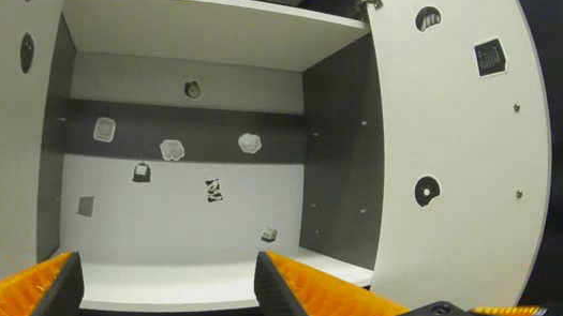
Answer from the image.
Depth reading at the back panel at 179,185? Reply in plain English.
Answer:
The back panel at 179,185 lies at roughly 62.0 cm from the camera.
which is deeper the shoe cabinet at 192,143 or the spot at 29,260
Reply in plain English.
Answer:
Out of the shoe cabinet at 192,143 and the spot at 29,260, the one further from the camera is the shoe cabinet at 192,143.
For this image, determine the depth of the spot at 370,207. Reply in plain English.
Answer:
The camera depth at the spot at 370,207 is 52.3 cm.
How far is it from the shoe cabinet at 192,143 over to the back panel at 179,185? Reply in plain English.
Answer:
In the real scene, the shoe cabinet at 192,143 and the back panel at 179,185 are separated by 9.5 cm, point to point.
